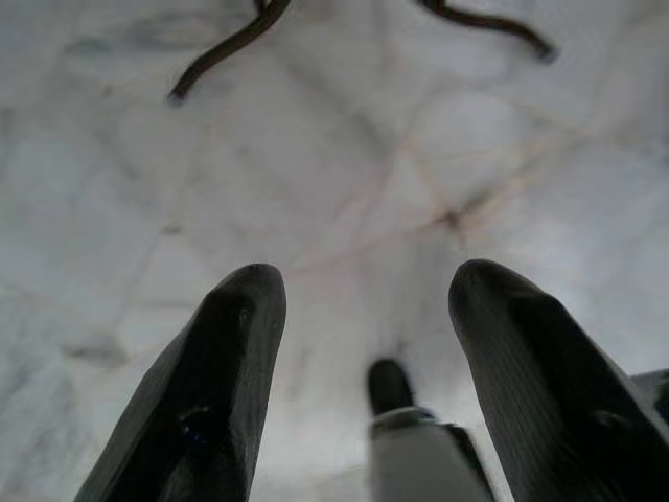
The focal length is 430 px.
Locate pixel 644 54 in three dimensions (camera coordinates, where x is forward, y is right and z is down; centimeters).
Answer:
(86.0, 62.6, -40.8)

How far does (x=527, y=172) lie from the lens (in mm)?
789

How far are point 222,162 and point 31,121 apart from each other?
1.382ft

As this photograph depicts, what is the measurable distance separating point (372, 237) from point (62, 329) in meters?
0.65

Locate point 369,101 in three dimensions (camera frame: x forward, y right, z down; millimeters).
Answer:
(853, 63, -306)

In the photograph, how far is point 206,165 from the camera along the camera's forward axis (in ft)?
2.83

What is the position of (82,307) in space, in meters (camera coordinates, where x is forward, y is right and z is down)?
(0.854, -0.519, 0.109)

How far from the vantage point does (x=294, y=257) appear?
30.88 inches

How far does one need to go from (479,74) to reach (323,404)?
698 millimetres

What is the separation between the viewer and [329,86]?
867mm

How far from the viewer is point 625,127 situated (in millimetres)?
840

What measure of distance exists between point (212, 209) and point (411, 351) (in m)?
0.47

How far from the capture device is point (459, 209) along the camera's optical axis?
2.502ft

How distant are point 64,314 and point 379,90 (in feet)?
2.57

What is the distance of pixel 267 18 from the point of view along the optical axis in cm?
68.4

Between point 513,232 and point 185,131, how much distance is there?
67.2 cm

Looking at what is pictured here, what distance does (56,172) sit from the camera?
878 mm

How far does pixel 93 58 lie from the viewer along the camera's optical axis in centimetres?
88.6
